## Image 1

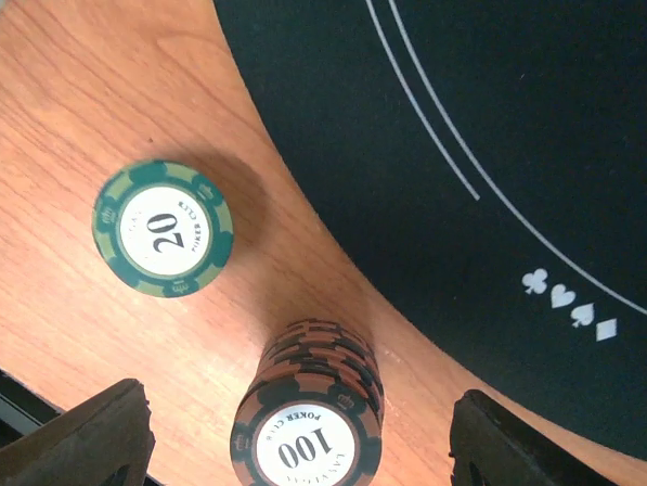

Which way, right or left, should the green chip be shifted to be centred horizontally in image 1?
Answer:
right
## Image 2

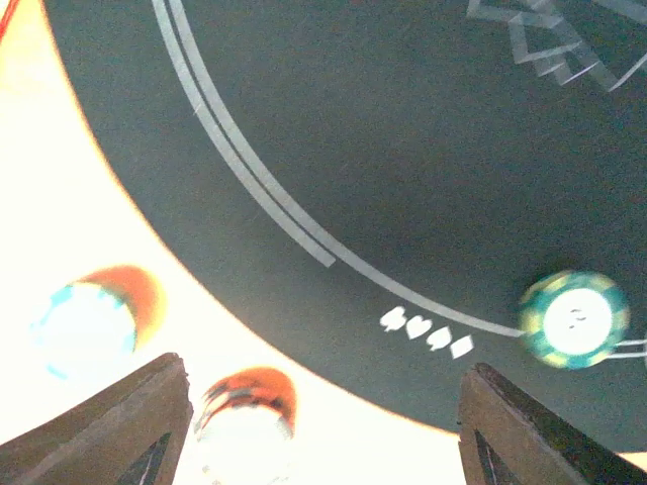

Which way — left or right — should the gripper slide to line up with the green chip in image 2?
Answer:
right
